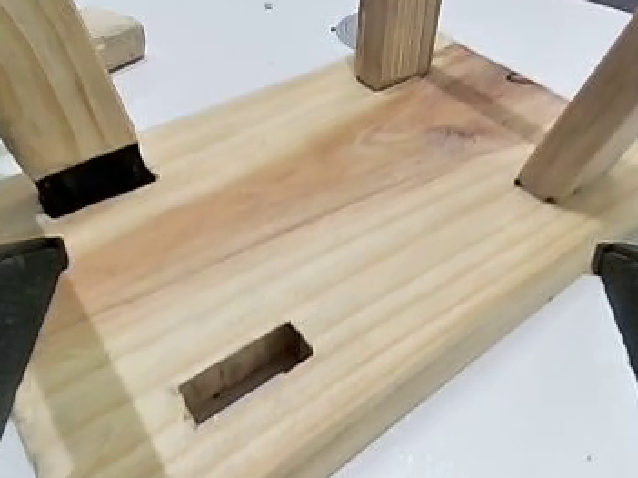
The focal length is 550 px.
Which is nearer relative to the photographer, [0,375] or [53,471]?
[0,375]

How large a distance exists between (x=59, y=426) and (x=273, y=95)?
0.151 metres

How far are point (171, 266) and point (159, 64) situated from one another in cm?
16.9

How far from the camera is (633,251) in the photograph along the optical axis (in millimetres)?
87

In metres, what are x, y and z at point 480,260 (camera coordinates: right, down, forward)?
(0.051, 0.007, 0.172)

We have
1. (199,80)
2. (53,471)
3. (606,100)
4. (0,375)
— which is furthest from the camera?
(199,80)

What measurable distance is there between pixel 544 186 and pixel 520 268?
38 mm

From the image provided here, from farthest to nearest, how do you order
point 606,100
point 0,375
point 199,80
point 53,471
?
point 199,80 > point 606,100 > point 53,471 > point 0,375

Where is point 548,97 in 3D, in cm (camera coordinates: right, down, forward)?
(10.1, -6.3, 23.9)

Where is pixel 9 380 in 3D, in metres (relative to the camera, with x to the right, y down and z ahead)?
(-0.046, 0.021, 0.084)

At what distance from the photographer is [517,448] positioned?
6.09 inches

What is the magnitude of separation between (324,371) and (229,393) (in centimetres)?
2.6

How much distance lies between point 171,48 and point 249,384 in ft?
0.737

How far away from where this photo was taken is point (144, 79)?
0.937 ft

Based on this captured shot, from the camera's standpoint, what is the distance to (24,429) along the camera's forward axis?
0.442 feet

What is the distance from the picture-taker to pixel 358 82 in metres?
0.244

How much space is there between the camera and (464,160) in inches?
8.16

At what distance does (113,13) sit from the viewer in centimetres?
28.9

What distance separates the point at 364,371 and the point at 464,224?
0.066 metres

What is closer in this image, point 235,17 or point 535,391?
point 535,391

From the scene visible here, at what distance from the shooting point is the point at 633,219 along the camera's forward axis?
20.0 cm

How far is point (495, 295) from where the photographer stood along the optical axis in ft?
0.534

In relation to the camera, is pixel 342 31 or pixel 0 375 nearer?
pixel 0 375
